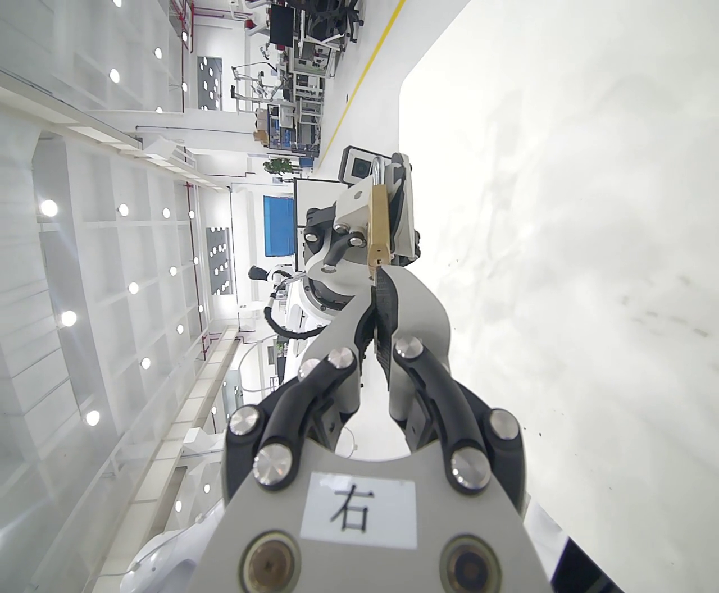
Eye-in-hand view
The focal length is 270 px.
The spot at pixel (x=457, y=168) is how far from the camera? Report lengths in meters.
0.375
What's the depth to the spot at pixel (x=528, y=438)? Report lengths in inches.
11.3
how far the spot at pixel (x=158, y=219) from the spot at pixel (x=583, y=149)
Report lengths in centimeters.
604.9
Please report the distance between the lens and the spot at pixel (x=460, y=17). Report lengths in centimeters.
33.6
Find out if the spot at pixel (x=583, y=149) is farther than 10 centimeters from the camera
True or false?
True
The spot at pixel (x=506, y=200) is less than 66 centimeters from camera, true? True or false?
True
